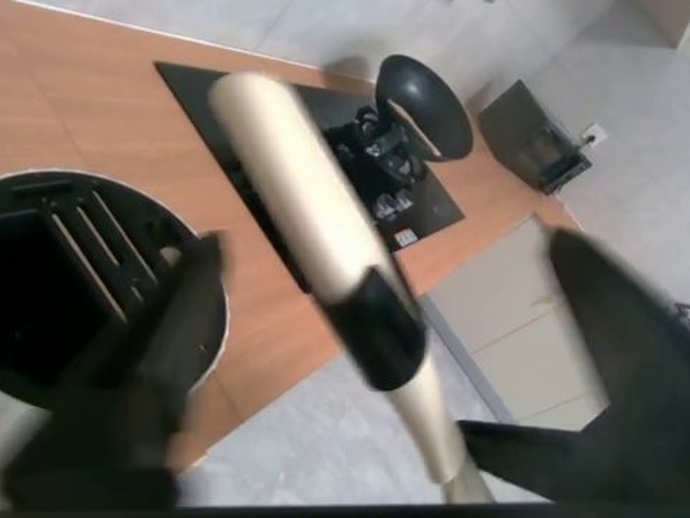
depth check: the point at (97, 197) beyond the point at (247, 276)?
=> No.
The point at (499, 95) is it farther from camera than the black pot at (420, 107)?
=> Yes.
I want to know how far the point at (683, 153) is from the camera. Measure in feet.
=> The point at (683, 153) sits about 5 ft away.
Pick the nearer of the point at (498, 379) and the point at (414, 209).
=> It looks like the point at (414, 209) is nearer.
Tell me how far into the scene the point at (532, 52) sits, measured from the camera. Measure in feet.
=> It's 5 ft away.
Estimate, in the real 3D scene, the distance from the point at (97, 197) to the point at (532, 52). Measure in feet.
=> Straight line: 5 ft.
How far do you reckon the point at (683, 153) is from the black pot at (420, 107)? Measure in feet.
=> Straight line: 4 ft.
